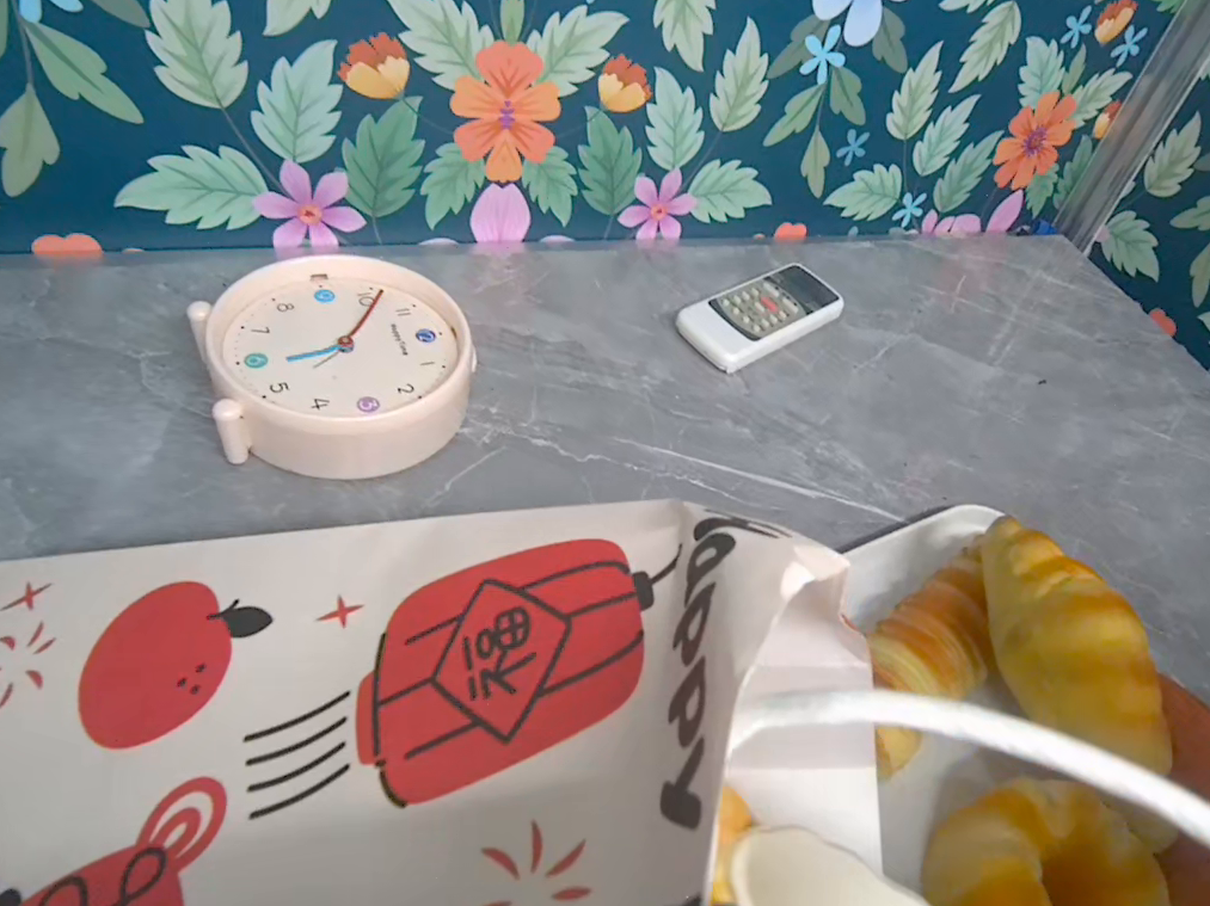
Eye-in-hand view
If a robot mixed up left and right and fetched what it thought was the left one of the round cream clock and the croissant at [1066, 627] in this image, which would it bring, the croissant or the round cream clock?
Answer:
The croissant
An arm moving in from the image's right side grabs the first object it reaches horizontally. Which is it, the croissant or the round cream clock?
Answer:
The croissant
